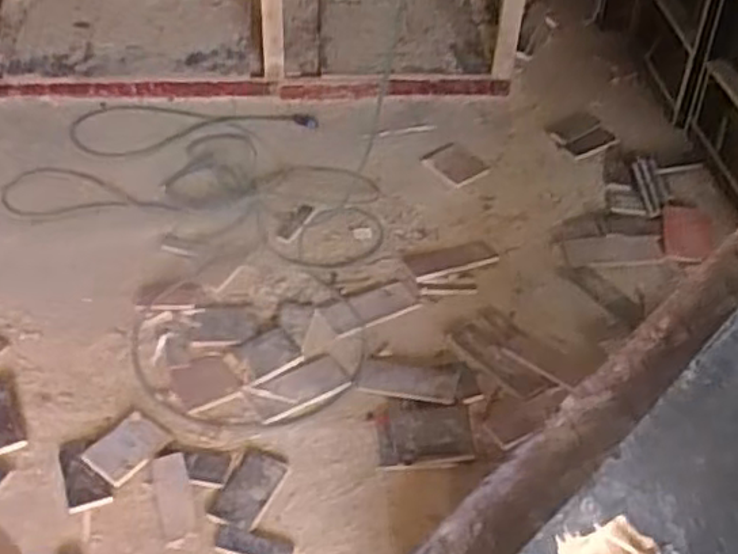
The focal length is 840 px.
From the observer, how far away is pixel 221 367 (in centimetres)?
205.1

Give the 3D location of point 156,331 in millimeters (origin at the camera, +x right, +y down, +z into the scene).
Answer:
(-538, 139, 2128)

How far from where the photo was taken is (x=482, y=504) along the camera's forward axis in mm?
1416

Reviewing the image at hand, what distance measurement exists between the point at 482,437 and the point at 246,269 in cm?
84.0

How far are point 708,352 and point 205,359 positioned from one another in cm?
133.2

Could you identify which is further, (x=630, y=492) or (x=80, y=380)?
(x=80, y=380)

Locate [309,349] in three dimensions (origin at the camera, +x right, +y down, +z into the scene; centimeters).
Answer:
(-14.5, 17.8, 206.7)

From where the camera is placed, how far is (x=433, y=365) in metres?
2.035

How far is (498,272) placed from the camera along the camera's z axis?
2.346 meters

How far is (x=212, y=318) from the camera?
7.168 ft

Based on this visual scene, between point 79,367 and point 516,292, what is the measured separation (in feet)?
3.753

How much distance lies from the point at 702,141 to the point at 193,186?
163.1 centimetres

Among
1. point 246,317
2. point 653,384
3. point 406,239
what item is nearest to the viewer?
point 653,384

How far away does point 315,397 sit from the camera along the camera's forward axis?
195.6 cm

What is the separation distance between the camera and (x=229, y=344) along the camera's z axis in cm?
213.2

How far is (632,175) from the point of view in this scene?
2683 mm

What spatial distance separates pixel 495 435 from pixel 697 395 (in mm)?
871

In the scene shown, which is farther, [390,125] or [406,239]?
[390,125]

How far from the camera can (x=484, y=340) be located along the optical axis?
6.938 feet

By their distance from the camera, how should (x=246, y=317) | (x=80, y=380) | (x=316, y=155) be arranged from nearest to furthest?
1. (x=80, y=380)
2. (x=246, y=317)
3. (x=316, y=155)

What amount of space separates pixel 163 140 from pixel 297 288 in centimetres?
91.0

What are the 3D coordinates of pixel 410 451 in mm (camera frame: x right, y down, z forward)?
(90, 380, 1840)

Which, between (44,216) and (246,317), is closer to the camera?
(246,317)
